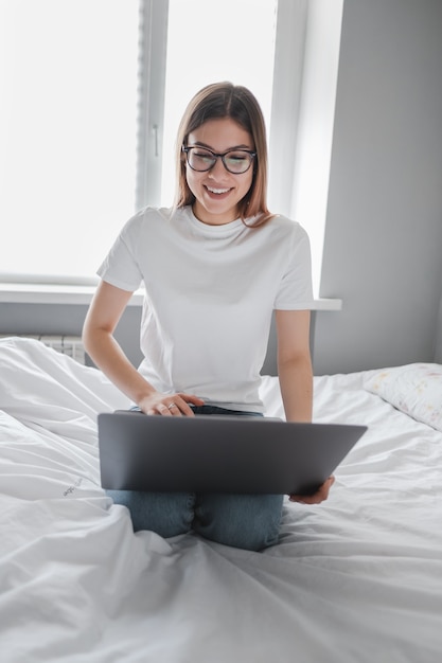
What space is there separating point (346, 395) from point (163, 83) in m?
1.37

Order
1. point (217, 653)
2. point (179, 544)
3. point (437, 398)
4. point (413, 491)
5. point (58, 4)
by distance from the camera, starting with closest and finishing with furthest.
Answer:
point (217, 653), point (179, 544), point (413, 491), point (437, 398), point (58, 4)

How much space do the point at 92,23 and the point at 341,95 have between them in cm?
97

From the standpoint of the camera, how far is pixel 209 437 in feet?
2.37

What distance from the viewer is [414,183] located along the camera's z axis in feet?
7.18

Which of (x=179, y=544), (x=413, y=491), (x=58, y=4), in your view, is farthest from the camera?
(x=58, y=4)

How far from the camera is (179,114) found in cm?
222

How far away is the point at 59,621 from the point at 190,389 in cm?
55

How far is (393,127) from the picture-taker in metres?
2.13

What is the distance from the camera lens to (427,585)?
79cm

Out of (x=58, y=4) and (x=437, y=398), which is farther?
(x=58, y=4)

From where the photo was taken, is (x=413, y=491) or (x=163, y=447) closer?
(x=163, y=447)

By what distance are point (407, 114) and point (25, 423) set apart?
177 centimetres

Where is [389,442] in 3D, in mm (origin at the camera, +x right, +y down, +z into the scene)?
(437, 287, 1449)

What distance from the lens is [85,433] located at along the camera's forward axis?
127cm

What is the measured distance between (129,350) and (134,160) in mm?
756

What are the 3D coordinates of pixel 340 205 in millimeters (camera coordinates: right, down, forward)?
(454, -476, 2119)

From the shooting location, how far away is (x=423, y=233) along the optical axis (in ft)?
7.33

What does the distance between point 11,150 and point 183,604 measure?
190 centimetres

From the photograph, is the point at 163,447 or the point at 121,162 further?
the point at 121,162

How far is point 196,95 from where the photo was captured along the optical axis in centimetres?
112

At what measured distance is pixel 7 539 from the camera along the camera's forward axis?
0.78m

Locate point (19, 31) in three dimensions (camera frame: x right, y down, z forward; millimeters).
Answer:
(-740, -1104, 2053)
